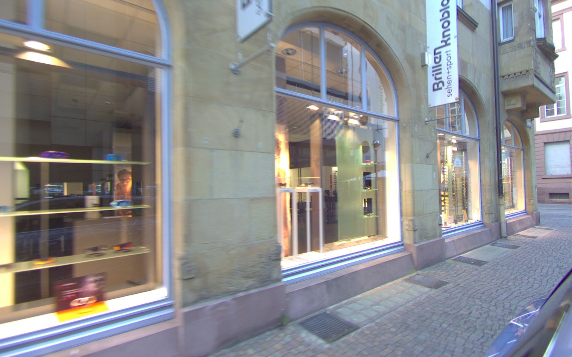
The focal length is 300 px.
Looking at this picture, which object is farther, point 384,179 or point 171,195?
point 384,179

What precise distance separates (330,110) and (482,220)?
221 inches

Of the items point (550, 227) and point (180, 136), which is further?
point (550, 227)

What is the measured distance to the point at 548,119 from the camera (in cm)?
2019

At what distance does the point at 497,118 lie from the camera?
778 centimetres

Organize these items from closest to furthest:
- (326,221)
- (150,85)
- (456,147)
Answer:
(150,85) < (456,147) < (326,221)

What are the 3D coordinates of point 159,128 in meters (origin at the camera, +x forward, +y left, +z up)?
(2.74, 1.13, 0.41)

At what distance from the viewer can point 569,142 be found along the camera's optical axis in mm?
19458

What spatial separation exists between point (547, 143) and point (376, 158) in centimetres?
2221

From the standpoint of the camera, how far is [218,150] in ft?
9.08

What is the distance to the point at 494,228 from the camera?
24.1 ft

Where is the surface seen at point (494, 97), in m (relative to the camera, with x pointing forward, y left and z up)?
(7.65, -5.48, 1.93)

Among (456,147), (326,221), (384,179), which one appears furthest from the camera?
(326,221)

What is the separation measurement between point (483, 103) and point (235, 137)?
7.22 meters

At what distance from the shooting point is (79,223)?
129 inches

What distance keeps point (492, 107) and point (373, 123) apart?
4624 millimetres

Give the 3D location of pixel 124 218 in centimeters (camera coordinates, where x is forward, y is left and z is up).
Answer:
(349, 186, -49)

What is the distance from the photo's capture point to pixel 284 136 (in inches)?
178

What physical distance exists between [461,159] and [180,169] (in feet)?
21.8

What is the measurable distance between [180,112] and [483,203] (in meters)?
7.86

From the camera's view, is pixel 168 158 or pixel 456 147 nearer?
pixel 168 158

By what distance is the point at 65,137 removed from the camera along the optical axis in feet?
33.8

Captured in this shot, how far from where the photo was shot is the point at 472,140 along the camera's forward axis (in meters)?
7.76
